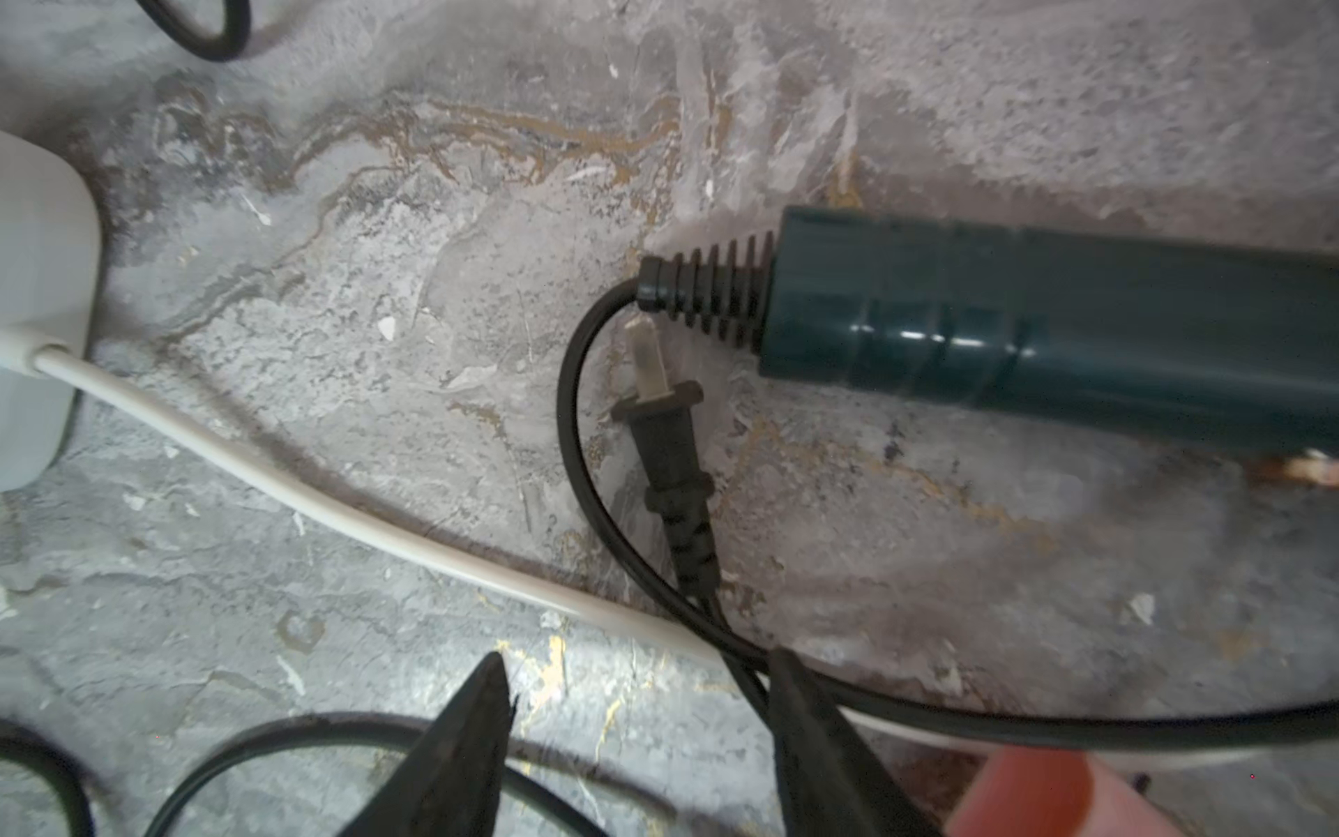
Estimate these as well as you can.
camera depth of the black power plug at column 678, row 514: 107 millimeters
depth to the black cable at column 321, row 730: 136 millimeters
